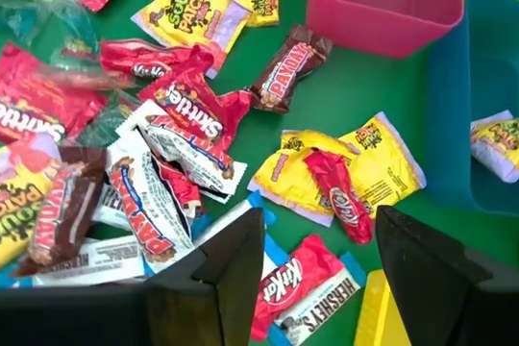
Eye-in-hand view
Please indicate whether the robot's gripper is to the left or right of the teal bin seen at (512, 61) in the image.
left
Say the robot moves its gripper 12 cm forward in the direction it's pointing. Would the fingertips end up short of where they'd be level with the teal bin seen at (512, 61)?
yes
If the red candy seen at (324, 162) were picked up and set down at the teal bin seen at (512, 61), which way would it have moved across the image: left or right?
right
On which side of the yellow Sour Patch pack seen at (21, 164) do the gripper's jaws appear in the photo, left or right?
right
